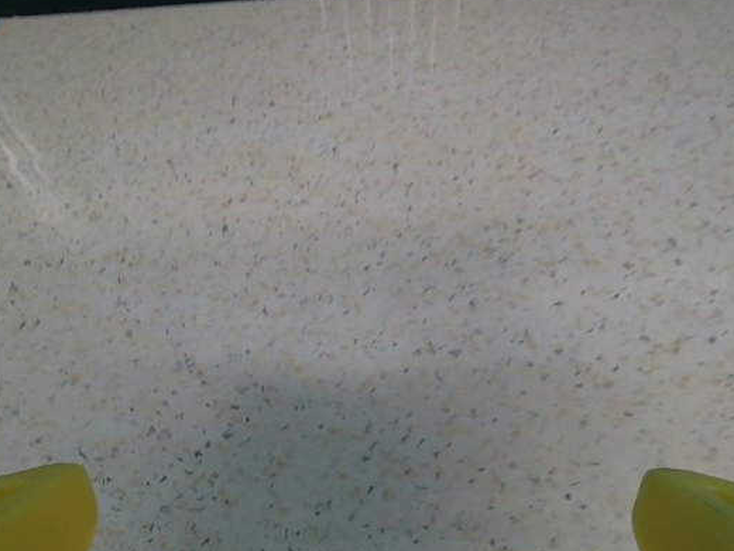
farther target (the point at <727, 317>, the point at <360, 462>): the point at <727, 317>
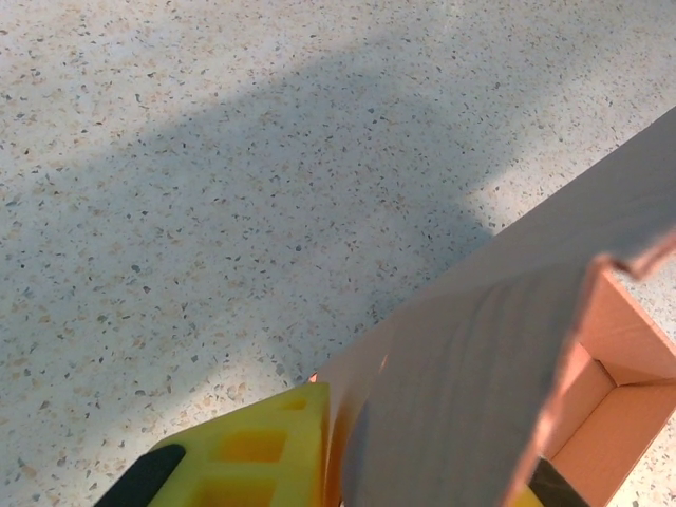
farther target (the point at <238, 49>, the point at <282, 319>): the point at <238, 49>
